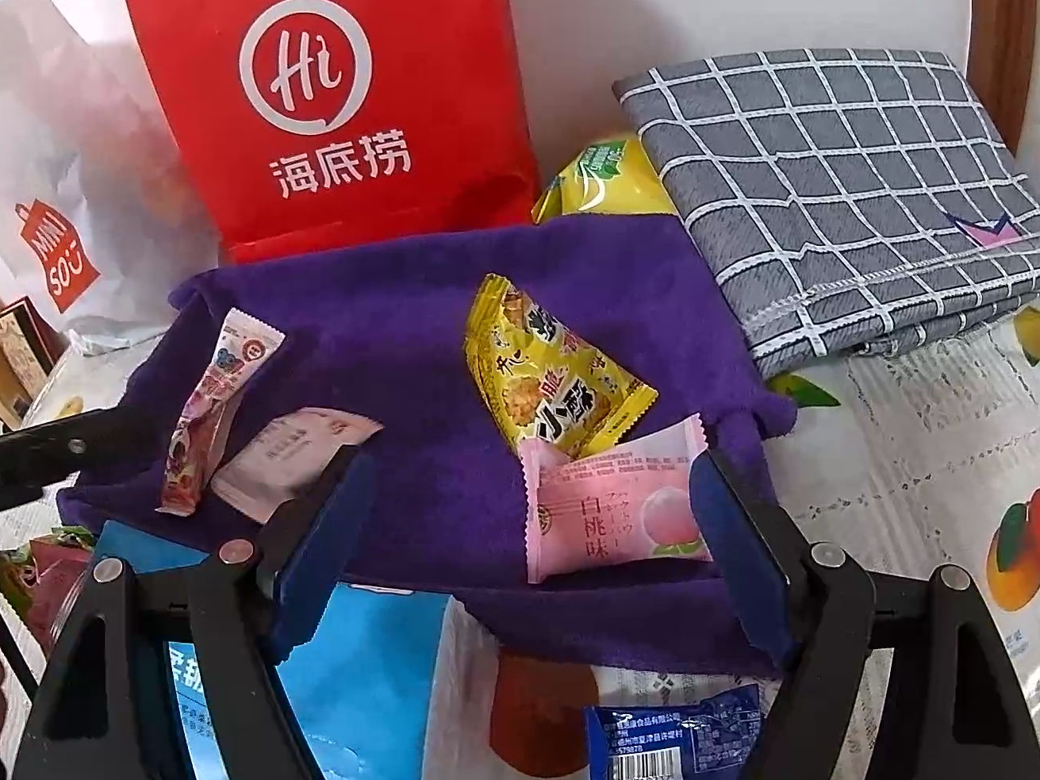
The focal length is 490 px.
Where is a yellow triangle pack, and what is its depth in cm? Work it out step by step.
Location: (554, 376)
Opposite edges: (501, 431), (573, 335)
Size in pixels = √((573 - 501)² + (431 - 335)²) = 120 px
Actual size ≈ 4.8 cm
Distance from the camera = focal length · actual size / size in pixels = 490 · 4.8 / 120 = 19.6 cm
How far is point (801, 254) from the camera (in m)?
0.22
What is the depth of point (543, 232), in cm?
27.8
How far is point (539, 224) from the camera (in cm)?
28.1
